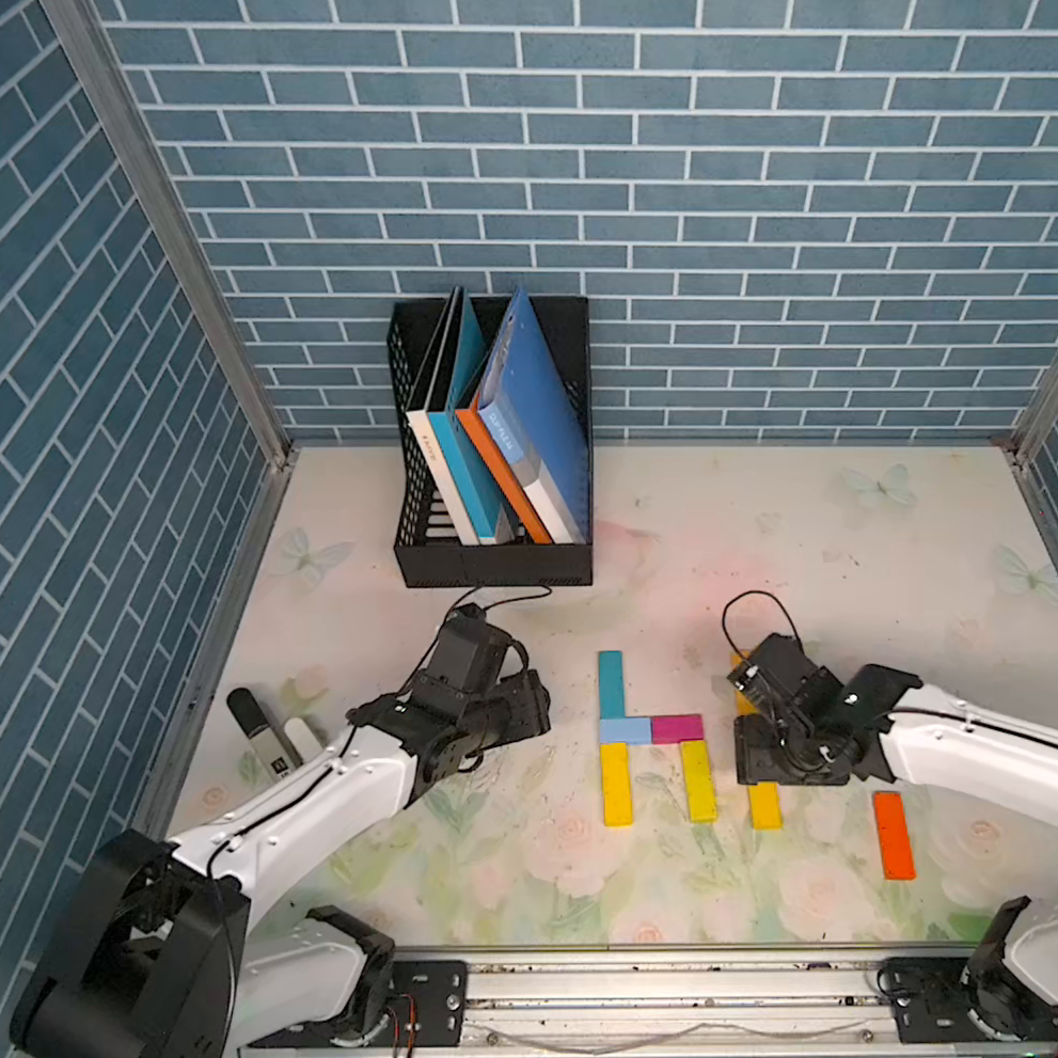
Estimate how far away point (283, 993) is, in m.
0.550
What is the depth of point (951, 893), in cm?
82.4
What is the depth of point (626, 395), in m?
1.213
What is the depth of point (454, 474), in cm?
91.2
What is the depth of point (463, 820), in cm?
87.0
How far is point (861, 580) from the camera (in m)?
1.089
